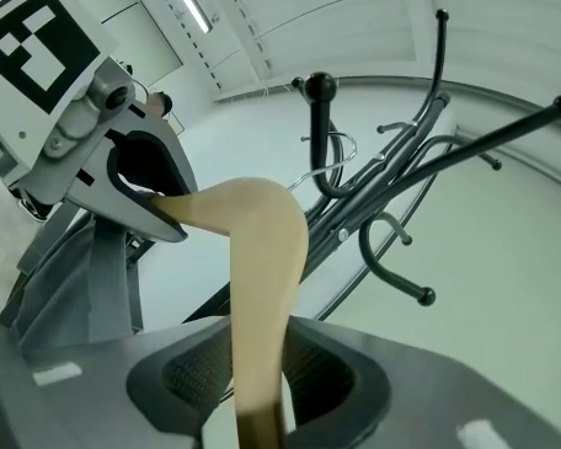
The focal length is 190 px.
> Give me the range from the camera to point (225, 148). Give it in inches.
63.6
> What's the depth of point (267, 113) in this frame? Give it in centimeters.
171.8
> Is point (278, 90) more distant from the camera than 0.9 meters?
Yes
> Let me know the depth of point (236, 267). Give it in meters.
0.110
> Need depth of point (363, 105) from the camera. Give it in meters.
1.102
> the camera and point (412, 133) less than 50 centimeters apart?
Yes
